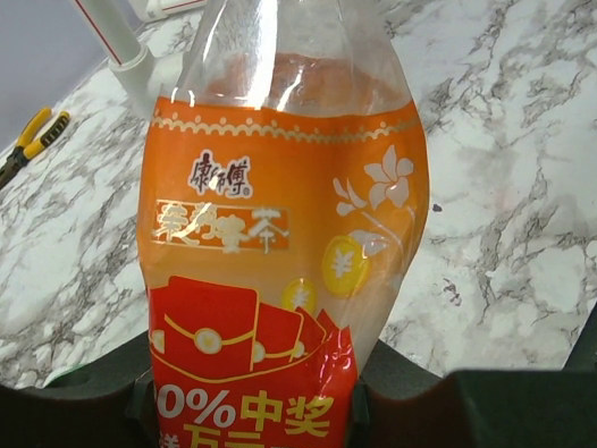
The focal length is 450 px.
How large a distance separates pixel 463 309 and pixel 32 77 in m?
0.655

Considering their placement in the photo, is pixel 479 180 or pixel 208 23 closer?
pixel 208 23

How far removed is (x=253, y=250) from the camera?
67 mm

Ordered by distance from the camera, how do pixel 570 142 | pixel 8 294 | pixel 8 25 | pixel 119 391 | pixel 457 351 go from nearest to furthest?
pixel 119 391 → pixel 457 351 → pixel 570 142 → pixel 8 294 → pixel 8 25

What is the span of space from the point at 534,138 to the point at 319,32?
0.409 m

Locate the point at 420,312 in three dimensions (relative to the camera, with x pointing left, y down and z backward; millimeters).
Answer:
(-98, 71, -358)

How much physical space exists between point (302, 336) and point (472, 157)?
1.320 feet

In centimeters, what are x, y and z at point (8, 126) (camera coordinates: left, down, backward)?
(42.2, -14.2, -63.5)

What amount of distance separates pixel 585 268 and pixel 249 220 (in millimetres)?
363

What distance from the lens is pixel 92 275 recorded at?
1.519 ft

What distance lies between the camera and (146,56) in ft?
1.110

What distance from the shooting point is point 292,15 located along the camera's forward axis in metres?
0.080

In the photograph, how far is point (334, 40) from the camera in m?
0.080

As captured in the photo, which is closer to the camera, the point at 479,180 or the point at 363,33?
the point at 363,33

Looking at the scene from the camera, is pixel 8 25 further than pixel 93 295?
Yes

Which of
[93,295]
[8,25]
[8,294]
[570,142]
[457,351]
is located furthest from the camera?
[8,25]

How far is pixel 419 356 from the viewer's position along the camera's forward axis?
0.340 metres

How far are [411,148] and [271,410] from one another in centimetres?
5.2

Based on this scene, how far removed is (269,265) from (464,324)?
316 millimetres

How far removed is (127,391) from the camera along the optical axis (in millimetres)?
66

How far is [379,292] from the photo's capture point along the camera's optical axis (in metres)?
0.077

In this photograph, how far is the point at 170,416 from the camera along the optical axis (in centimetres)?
7.2

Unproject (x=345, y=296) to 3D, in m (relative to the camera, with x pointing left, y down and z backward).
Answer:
(-0.008, 0.012, -0.074)
